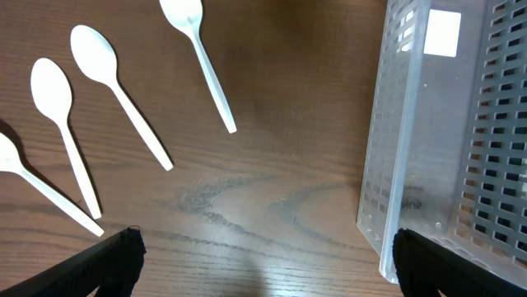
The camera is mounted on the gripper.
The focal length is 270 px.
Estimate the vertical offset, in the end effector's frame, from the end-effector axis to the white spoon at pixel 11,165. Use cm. 5.9 cm down
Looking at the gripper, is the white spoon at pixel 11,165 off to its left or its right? Left
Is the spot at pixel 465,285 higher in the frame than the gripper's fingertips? No
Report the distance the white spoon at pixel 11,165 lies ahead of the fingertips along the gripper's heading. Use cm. 15.9 cm
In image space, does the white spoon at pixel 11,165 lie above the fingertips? Yes
